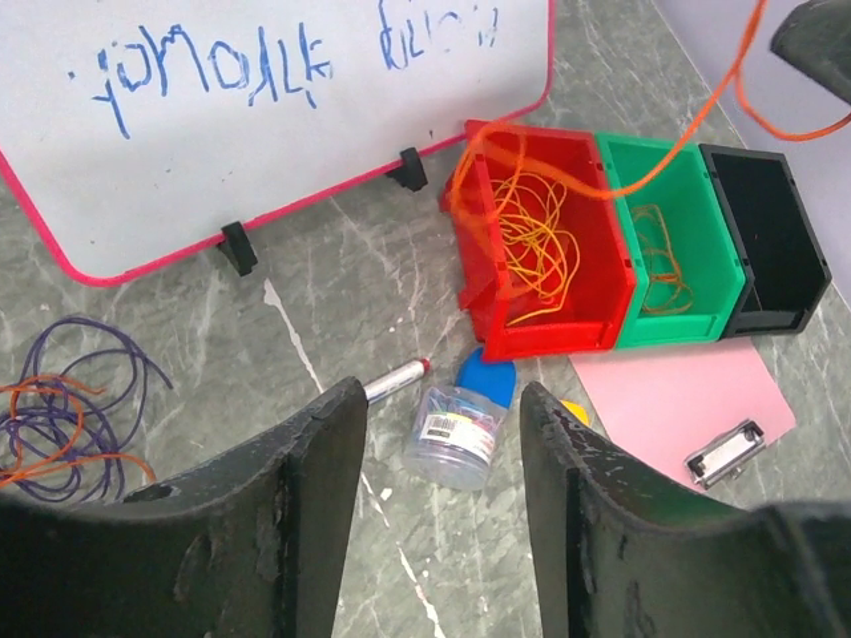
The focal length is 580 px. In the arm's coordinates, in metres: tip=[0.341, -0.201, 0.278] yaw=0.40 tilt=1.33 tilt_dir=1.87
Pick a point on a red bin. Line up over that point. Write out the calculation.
Red bin: pixel (488, 286)
Where the gripper would land: (303, 501)
Error right in the picture ≈ 0.106 m
Error up in the picture ≈ 0.150 m
Picture right, in the arm's axes = (cos(yaw), sin(yaw)) = (cos(0.40), sin(0.40)) = (0.921, 0.389)
Picture up, in the arm's axes = (-sin(yaw), cos(yaw)) = (-0.389, 0.921)
Move = error right · picture right + error up · picture up = 0.106 · (0.921, 0.389) + 0.150 · (-0.389, 0.921) = (0.039, 0.179) m
Goal = tip + move = (0.341, -0.201) + (0.039, 0.179) = (0.380, -0.022) m
Length of the move = √(0.039² + 0.179²) = 0.183 m
Lined up before the move (within 0.02 m)? 0.183 ≥ 0.02, so no
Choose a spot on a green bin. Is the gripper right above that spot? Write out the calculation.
Green bin: pixel (708, 286)
Where the gripper would land: (303, 501)
Error right in the picture ≈ 0.331 m
Error up in the picture ≈ 0.201 m
Picture right, in the arm's axes = (cos(yaw), sin(yaw)) = (cos(0.40), sin(0.40)) = (0.921, 0.389)
Picture up, in the arm's axes = (-sin(yaw), cos(yaw)) = (-0.389, 0.921)
Move = error right · picture right + error up · picture up = 0.331 · (0.921, 0.389) + 0.201 · (-0.389, 0.921) = (0.227, 0.314) m
Goal = tip + move = (0.341, -0.201) + (0.227, 0.314) = (0.568, 0.113) m
Length of the move = √(0.227² + 0.314²) = 0.387 m
Lined up (within 0.02 m)? 0.387 ≥ 0.02, so no
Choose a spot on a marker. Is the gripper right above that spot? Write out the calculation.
Marker: pixel (395, 382)
Where the gripper would land: (303, 501)
Error right in the picture ≈ 0.055 m
Error up in the picture ≈ 0.085 m
Picture right, in the arm's axes = (cos(yaw), sin(yaw)) = (cos(0.40), sin(0.40)) = (0.921, 0.389)
Picture up, in the arm's axes = (-sin(yaw), cos(yaw)) = (-0.389, 0.921)
Move = error right · picture right + error up · picture up = 0.055 · (0.921, 0.389) + 0.085 · (-0.389, 0.921) = (0.018, 0.100) m
Goal = tip + move = (0.341, -0.201) + (0.018, 0.100) = (0.359, -0.101) m
Length of the move = √(0.018² + 0.100²) = 0.102 m
Lined up (within 0.02 m)? 0.102 ≥ 0.02, so no
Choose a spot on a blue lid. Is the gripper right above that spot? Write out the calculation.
Blue lid: pixel (488, 379)
Where the gripper would land: (303, 501)
Error right in the picture ≈ 0.123 m
Error up in the picture ≈ 0.093 m
Picture right, in the arm's axes = (cos(yaw), sin(yaw)) = (cos(0.40), sin(0.40)) = (0.921, 0.389)
Picture up, in the arm's axes = (-sin(yaw), cos(yaw)) = (-0.389, 0.921)
Move = error right · picture right + error up · picture up = 0.123 · (0.921, 0.389) + 0.093 · (-0.389, 0.921) = (0.077, 0.134) m
Goal = tip + move = (0.341, -0.201) + (0.077, 0.134) = (0.418, -0.067) m
Length of the move = √(0.077² + 0.134²) = 0.155 m
Lined up (within 0.02 m)? 0.155 ≥ 0.02, so no
